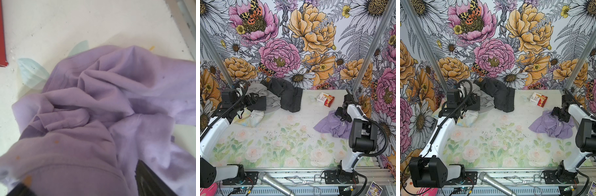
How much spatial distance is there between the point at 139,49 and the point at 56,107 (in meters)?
0.103

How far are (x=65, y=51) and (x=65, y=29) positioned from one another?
26 millimetres

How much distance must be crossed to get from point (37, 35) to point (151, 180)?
0.190m

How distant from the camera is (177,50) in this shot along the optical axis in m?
0.145

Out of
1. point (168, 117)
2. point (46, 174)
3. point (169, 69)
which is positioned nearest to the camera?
point (46, 174)

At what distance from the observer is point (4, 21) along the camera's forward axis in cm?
14.8

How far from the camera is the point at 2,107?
0.159 meters

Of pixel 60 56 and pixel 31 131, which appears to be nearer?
pixel 31 131

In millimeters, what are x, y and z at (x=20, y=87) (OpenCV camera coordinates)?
(-114, -14, 155)

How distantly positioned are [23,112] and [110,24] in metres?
0.146

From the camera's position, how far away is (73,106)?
0.390 feet

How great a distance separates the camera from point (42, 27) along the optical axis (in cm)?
14.8

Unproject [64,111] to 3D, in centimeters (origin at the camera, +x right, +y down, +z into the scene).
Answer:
(-3.5, 1.4, 11.2)

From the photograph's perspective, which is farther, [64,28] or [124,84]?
[64,28]

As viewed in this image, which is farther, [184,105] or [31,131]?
[184,105]

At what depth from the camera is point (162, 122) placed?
4.68 inches

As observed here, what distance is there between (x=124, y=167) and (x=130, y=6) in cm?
17.8

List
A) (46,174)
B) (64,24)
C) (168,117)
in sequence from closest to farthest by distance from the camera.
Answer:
(46,174) < (168,117) < (64,24)

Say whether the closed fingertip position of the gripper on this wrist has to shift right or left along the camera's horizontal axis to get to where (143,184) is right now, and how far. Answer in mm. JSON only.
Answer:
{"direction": "right", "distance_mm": 39}

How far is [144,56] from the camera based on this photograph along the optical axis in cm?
10.8

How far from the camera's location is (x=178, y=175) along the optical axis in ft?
0.378

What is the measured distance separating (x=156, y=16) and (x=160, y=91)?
9.6 cm

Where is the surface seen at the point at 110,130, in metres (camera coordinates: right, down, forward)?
(0.013, 0.033, 0.119)

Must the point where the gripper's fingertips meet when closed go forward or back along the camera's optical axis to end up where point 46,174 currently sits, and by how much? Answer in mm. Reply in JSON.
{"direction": "back", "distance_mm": 28}

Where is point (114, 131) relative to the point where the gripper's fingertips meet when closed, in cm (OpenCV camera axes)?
(2.4, -2.1, 2.8)

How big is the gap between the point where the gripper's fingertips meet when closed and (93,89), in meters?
0.067

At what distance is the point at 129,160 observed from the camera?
11.8 cm
